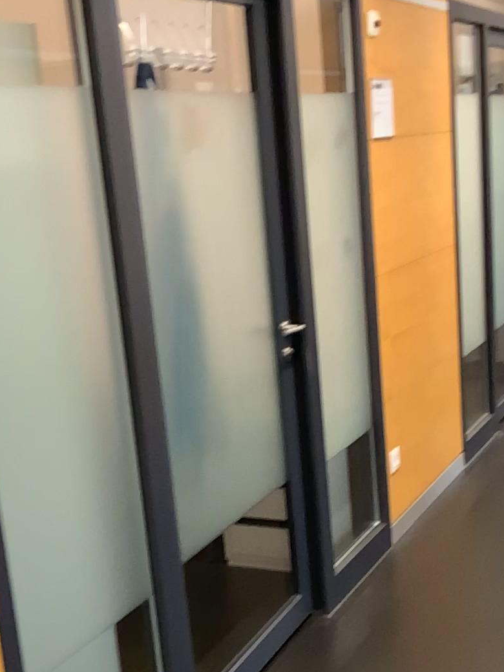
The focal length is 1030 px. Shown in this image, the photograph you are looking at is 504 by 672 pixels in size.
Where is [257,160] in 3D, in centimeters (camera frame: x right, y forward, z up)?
(2, 320, 53)

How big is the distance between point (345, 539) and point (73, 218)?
6.17ft

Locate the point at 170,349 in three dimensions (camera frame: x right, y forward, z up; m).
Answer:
(-0.22, 2.76, -0.04)

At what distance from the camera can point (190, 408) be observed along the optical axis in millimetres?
2854

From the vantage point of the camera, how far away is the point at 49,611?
2.34 m

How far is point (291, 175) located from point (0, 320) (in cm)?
140

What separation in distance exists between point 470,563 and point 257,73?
1.95 metres

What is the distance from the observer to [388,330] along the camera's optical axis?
14.1 feet

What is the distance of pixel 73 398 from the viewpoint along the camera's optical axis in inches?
94.0

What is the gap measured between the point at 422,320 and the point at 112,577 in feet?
7.22

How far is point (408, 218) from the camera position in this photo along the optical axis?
14.2 ft

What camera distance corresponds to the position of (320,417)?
11.6 feet

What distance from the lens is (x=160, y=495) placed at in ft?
8.38

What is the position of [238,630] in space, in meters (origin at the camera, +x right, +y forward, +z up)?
(-0.05, 3.42, -0.99)

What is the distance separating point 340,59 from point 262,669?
2.11m

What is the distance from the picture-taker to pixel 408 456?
437 cm

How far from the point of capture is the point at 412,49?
4392 millimetres
